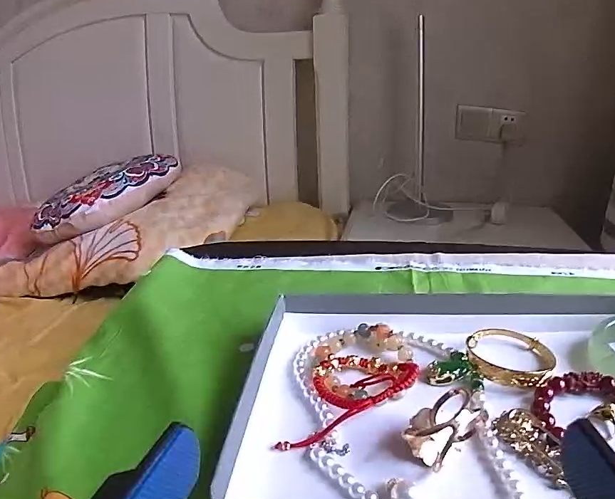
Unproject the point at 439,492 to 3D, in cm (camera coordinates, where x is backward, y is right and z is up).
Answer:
(-17.2, 5.8, -11.1)

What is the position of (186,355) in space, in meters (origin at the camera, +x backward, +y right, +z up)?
(-0.287, -0.084, -0.070)

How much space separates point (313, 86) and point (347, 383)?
35.12 inches

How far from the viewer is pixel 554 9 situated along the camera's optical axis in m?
0.829

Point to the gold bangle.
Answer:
(511, 358)

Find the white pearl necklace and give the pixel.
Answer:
(310, 391)

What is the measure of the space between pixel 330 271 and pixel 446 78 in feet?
2.525

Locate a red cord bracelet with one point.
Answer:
[360,386]

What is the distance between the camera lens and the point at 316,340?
0.289 meters

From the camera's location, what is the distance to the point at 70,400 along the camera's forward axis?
246 mm

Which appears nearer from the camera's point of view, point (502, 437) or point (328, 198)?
point (502, 437)

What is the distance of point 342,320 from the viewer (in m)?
0.298

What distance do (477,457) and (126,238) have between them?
73.3cm

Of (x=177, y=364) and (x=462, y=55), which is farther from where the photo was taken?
(x=462, y=55)

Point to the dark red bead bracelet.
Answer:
(599, 416)

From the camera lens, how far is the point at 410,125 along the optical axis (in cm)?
102.2

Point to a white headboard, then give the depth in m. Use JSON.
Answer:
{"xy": [125, 84], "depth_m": 1.078}

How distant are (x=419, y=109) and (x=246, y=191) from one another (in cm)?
44.4

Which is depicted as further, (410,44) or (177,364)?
(410,44)

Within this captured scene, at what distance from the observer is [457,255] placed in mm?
418

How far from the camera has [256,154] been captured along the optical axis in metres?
1.090

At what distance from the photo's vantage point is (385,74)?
3.244ft
